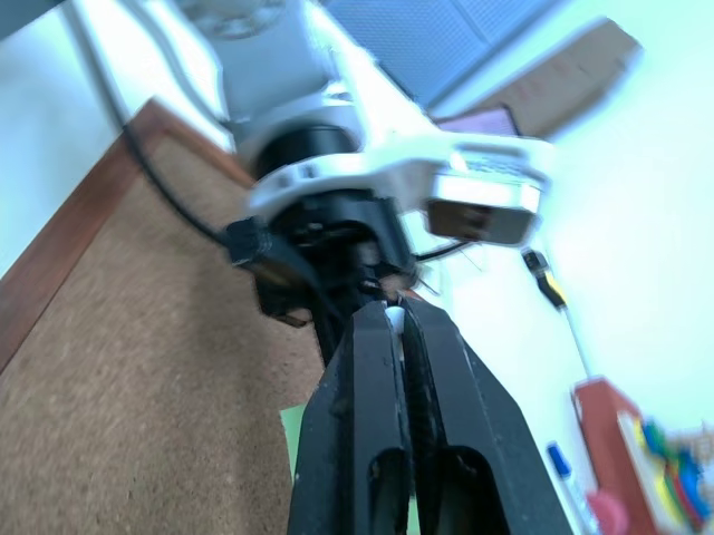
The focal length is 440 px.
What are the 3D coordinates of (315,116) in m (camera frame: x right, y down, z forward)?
(-0.015, -0.061, 0.176)

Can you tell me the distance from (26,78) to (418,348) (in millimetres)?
243

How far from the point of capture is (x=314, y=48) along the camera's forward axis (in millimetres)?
175

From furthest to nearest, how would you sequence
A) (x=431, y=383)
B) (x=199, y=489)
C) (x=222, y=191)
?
(x=222, y=191), (x=199, y=489), (x=431, y=383)

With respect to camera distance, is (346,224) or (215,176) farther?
(215,176)

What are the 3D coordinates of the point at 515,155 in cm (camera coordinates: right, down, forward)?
(5.7, -3.9, 15.2)

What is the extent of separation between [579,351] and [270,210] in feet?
2.33

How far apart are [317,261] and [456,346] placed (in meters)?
0.09

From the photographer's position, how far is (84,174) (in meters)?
0.21

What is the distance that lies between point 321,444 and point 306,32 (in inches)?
6.44

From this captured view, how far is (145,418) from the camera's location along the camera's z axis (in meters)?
0.17

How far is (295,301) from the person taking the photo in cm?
16.5

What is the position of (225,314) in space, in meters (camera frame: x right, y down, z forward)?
(-0.064, 0.024, 0.226)

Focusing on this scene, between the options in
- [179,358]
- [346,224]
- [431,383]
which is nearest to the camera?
[431,383]

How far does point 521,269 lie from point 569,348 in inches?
5.56

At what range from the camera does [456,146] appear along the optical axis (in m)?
0.15

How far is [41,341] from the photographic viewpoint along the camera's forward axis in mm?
157

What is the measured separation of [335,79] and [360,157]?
0.155 ft

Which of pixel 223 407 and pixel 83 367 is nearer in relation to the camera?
pixel 83 367

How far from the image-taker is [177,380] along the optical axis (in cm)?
18.9

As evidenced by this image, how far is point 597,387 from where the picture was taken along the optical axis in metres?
0.56

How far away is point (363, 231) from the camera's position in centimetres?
15.4
